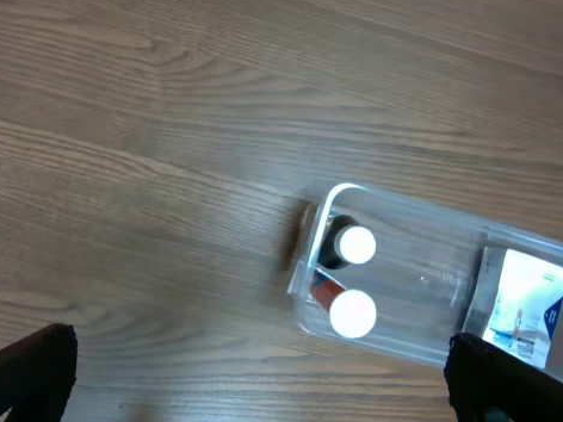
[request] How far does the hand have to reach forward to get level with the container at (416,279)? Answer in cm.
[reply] About 28.5 centimetres, forward only.
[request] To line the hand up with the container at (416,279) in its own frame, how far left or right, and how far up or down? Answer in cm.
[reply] Go 17.5 centimetres right and 18.9 centimetres down.
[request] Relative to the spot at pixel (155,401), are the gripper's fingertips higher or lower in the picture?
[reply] The gripper's fingertips are higher in the picture.
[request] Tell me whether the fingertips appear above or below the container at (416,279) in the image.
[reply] In the image, the fingertips are below the container at (416,279).
